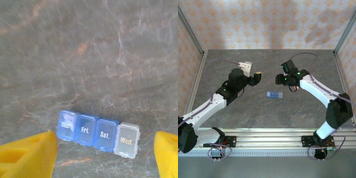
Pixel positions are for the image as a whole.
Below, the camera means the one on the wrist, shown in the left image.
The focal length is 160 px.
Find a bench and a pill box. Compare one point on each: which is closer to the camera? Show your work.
Bench: at (115, 43), depth ≈ 23.5 cm
Pill box: at (98, 133), depth ≈ 21.3 cm
Comparison: 21.3 < 23.5
Answer: pill box
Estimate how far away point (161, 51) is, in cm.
21.7
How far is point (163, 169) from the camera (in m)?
0.08
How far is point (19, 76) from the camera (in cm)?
27.9
